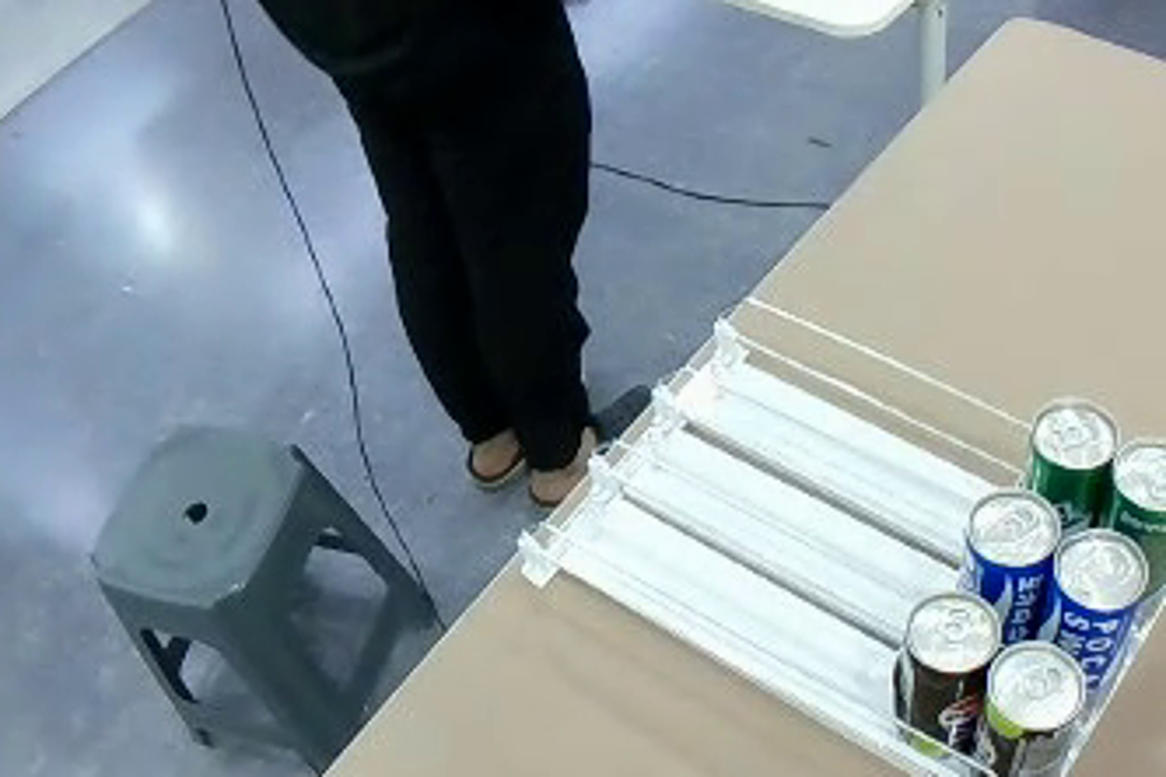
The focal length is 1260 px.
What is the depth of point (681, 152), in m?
2.397
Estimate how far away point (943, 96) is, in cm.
108.9
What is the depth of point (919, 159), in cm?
104.8
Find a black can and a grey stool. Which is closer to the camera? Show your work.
Black can: pixel (947, 656), depth: about 65.6 cm
Grey stool: pixel (208, 544), depth: about 148.6 cm
Depths: 65.6 < 148.6
Answer: black can
